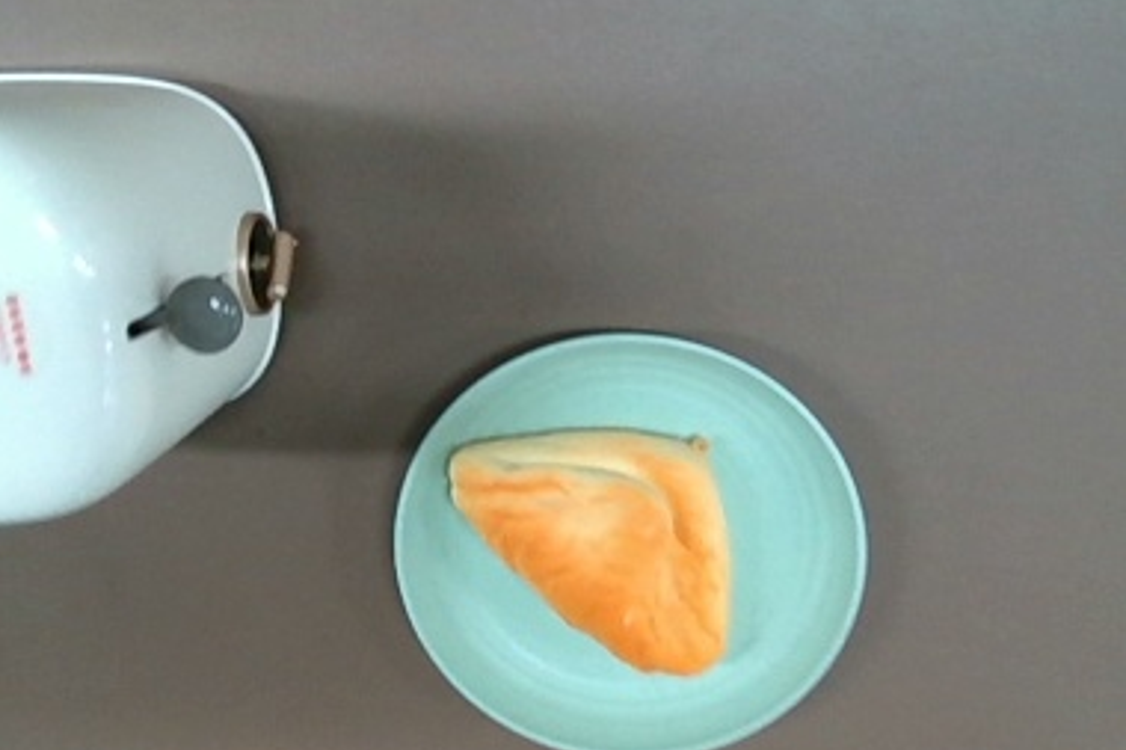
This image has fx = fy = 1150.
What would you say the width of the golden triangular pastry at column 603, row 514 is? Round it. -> 10 centimetres
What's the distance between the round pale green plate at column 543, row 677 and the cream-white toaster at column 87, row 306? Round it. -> 27 centimetres
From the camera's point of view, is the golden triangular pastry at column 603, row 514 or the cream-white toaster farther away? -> the golden triangular pastry
